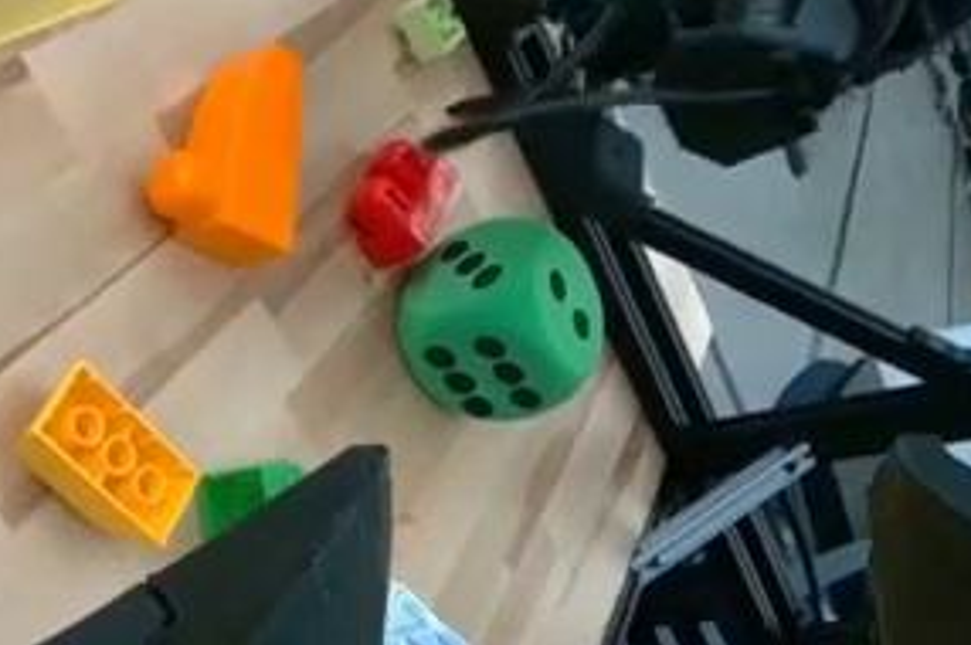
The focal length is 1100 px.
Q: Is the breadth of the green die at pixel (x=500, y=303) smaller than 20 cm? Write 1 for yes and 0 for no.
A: 1
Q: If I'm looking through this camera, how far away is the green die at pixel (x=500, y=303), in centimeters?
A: 52.4 cm
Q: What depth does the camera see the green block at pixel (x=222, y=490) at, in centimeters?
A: 42.6 cm
